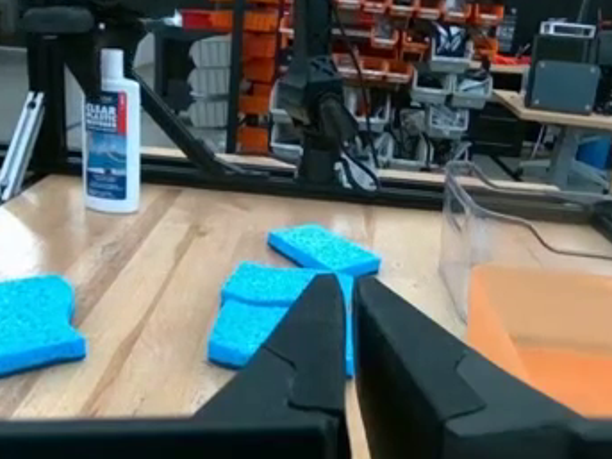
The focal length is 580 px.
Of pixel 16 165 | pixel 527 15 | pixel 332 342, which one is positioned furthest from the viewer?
pixel 527 15

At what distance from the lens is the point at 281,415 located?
59 mm

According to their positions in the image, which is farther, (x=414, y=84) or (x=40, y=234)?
(x=414, y=84)

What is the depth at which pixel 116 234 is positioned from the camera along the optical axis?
23.55 inches

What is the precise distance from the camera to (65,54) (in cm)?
57.8

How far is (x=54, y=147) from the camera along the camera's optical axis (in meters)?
0.74

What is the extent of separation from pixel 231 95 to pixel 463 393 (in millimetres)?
2052

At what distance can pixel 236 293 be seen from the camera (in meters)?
0.46

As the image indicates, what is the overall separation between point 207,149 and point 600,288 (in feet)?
1.70

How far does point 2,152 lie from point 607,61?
2517 millimetres

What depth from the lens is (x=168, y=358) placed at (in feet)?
1.33

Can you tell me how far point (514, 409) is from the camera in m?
0.06

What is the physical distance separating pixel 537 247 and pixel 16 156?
1.863 feet

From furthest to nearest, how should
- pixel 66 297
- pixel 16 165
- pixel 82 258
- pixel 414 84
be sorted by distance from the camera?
pixel 414 84 → pixel 16 165 → pixel 82 258 → pixel 66 297

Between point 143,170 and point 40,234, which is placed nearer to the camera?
point 40,234

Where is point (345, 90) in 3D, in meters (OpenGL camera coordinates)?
(0.053, 0.190, -0.781)

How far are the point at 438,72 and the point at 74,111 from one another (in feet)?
5.28

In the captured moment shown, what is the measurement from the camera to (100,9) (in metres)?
0.55

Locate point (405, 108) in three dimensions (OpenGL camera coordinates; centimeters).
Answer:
(37.9, 46.5, -220.2)

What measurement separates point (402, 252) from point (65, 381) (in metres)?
0.38

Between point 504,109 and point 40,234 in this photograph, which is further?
point 504,109

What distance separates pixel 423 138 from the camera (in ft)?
7.23

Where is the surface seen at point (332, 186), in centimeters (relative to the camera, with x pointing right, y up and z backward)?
(3.5, 5.9, -78.5)
